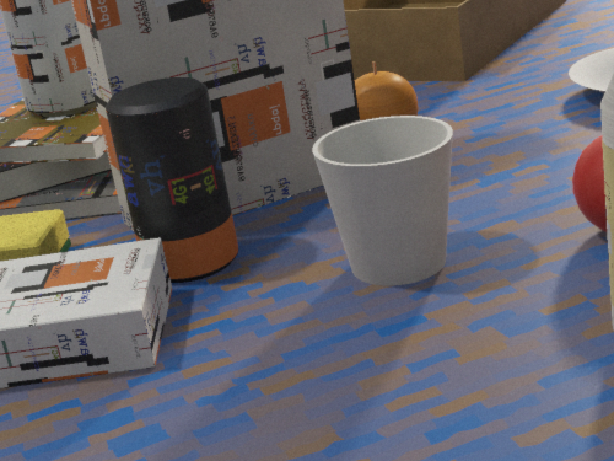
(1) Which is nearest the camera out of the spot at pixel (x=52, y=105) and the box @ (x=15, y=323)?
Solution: the box @ (x=15, y=323)
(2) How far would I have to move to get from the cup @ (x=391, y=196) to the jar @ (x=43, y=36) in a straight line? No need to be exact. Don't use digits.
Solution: thirty-nine centimetres
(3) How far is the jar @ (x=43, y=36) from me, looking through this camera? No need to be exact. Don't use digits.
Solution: eighty-eight centimetres
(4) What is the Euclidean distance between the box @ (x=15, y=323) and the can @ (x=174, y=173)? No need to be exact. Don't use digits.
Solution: fourteen centimetres
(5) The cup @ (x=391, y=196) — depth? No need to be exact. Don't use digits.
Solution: sixty-two centimetres
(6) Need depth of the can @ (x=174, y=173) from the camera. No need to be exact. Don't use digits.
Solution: sixty-seven centimetres
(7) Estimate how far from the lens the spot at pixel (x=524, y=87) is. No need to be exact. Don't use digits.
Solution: ninety-seven centimetres
